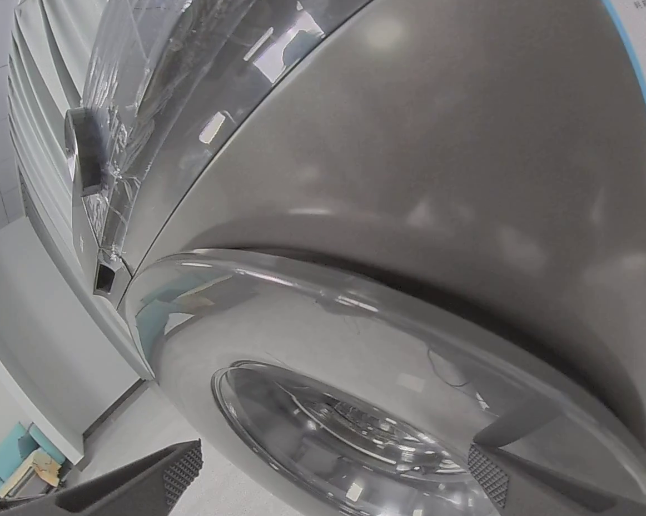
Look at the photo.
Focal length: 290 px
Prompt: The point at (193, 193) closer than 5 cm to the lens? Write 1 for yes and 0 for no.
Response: 0

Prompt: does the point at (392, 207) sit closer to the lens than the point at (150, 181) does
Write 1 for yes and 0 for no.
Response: 1

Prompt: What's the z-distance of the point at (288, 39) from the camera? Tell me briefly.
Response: 7.0 cm from the camera.

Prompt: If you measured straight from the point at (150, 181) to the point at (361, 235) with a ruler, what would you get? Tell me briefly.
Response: Just about 10.3 cm.

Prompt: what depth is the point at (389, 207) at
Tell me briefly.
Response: Its depth is about 8.1 cm.

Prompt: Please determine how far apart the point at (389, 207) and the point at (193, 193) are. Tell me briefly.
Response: Best guess: 8.1 cm.

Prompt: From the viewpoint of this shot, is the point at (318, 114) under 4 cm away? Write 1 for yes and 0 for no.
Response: 0

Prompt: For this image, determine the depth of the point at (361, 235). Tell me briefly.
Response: It's 8.9 cm away.

